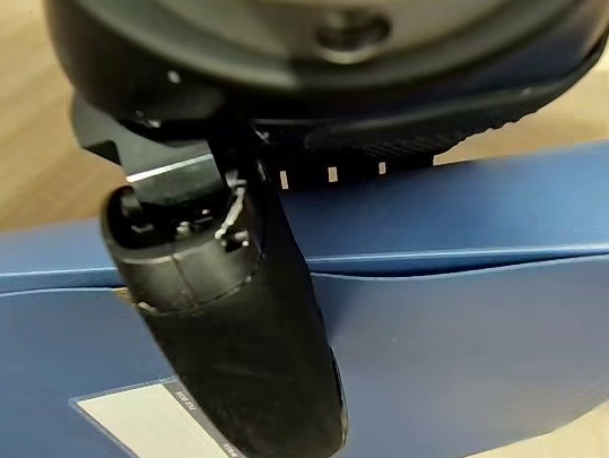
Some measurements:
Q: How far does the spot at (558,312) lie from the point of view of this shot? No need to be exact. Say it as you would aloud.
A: nine centimetres
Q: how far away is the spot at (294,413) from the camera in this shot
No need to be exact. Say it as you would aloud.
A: seven centimetres
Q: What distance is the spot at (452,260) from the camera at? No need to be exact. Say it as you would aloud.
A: seven centimetres
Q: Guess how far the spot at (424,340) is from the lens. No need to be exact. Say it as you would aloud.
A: nine centimetres
